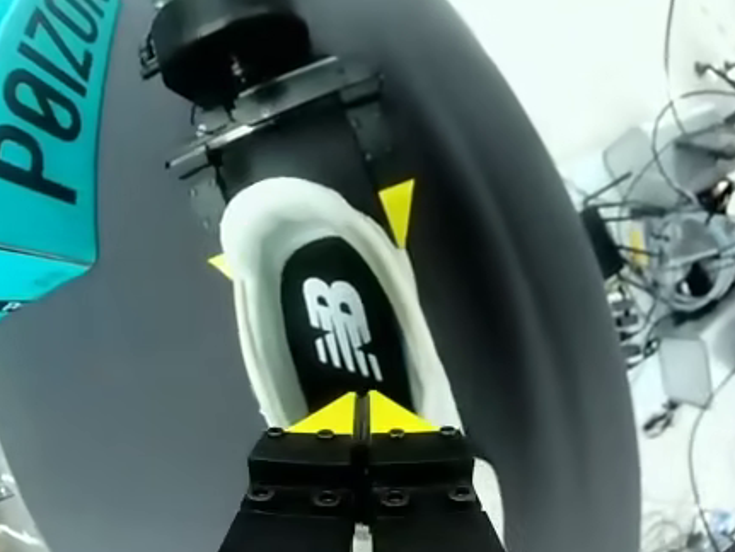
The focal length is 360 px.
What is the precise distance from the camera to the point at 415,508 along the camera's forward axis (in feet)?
0.220

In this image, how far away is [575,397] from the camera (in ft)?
0.680

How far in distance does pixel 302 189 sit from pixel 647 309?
3.396 feet

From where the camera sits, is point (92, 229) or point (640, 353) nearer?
point (92, 229)

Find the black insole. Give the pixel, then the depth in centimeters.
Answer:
(338, 326), 18.7 centimeters

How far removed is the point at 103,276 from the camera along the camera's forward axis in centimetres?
24.7

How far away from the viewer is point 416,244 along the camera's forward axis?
0.739ft

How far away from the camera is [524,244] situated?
220 millimetres

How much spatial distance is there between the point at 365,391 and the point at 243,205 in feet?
0.379

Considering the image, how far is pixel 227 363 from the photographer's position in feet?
0.759

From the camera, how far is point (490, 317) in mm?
217

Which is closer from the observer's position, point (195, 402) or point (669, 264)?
point (195, 402)

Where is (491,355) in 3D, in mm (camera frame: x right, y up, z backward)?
(79, -51, -215)

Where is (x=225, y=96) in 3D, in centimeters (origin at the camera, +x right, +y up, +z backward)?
(-7.4, 9.3, -16.1)

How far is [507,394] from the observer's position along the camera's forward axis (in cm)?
21.2

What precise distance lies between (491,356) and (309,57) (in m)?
0.207

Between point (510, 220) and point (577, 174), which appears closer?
point (510, 220)

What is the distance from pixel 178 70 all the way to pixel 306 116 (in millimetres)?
84
